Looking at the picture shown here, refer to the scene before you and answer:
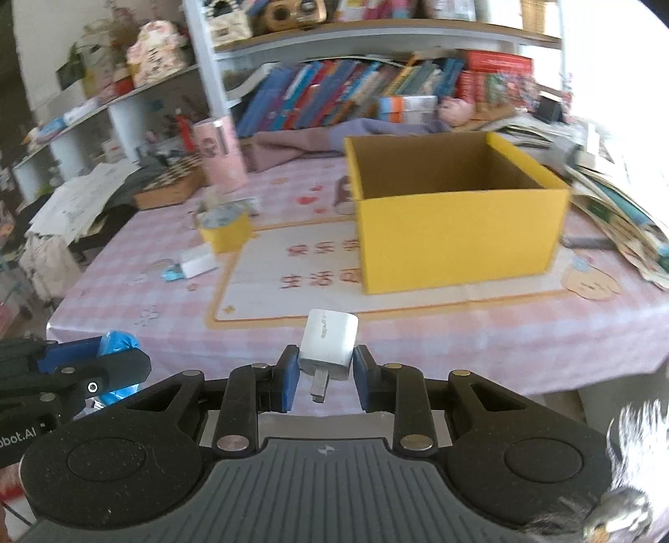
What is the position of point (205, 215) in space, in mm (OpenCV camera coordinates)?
(-196, -104, 486)

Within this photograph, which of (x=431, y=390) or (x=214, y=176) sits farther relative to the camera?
(x=214, y=176)

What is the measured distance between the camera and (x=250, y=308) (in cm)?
36.3

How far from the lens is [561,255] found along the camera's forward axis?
34.4 cm

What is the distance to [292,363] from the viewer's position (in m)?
0.111

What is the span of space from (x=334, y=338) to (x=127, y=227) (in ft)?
2.266

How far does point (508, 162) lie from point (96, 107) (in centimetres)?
124.9

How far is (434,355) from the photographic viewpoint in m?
0.308

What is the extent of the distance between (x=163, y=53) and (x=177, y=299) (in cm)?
69.8

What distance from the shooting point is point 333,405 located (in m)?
0.387

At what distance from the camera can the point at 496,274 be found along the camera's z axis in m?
0.326

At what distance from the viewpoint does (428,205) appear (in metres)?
0.272

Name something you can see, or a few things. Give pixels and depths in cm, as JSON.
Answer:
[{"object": "open yellow cardboard box", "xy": [456, 238], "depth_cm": 29.6}, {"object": "white charger plug", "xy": [330, 341], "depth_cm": 12.9}, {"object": "white box", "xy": [199, 263], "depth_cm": 42.0}, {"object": "yellow tape roll", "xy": [226, 230], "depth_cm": 44.6}]

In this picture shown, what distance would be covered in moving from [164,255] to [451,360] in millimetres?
469

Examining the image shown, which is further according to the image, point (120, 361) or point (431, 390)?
point (120, 361)

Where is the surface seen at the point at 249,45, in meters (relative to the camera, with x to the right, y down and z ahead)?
(-0.188, -0.595, 0.620)

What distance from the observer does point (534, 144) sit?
1.660 ft

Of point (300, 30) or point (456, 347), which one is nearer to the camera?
point (456, 347)
